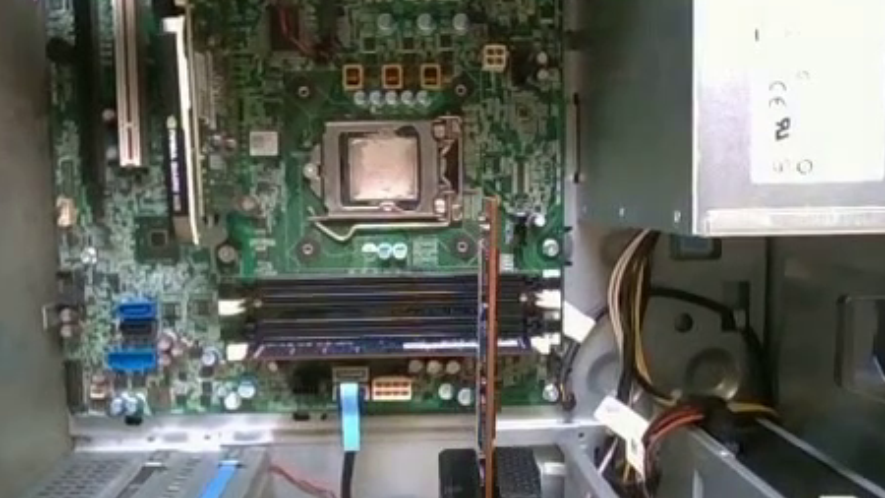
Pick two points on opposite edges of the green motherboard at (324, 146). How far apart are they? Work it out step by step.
True span ≈ 24.4 cm
Endpoints: (54, 152), (563, 142)
Span in the image = √((563 - 54)² + (152 - 142)²) = 509 px
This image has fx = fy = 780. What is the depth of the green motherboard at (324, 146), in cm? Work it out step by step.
Depth = focal length · true span / span in the image = 780 · 24.4 / 509 = 37.4 cm
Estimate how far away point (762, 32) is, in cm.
23.5
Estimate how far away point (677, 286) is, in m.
0.397
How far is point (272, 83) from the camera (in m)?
0.371
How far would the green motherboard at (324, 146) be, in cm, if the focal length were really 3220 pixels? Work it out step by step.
Depth = focal length · true span / span in the image = 3220 · 24.4 / 509 = 154.4 cm
